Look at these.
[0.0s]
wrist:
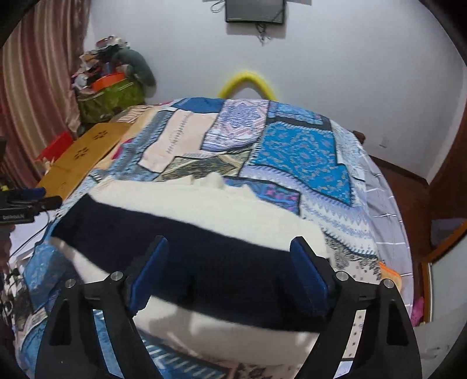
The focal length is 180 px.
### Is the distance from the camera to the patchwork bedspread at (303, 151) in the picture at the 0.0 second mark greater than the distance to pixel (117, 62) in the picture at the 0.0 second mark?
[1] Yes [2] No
2

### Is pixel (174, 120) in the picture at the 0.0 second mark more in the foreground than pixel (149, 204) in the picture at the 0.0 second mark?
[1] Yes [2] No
2

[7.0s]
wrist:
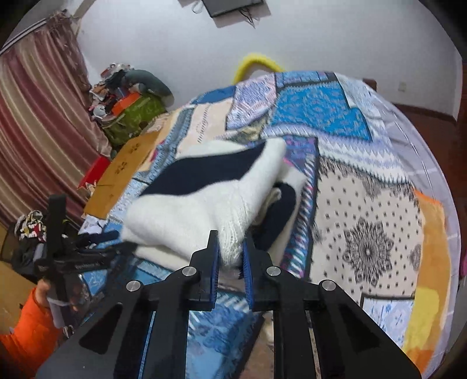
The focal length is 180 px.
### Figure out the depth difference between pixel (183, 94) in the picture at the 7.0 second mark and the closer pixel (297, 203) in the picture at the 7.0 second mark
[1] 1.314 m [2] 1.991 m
1

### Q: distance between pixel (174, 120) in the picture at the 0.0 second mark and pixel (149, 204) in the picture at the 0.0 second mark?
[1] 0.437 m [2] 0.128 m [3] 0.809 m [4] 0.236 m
1

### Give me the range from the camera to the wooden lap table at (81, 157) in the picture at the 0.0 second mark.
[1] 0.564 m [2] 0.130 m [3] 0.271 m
1

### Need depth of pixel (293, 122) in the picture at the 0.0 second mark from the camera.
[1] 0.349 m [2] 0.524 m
2

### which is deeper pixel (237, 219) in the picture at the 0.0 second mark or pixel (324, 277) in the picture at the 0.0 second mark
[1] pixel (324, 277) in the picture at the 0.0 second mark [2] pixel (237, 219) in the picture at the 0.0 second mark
2

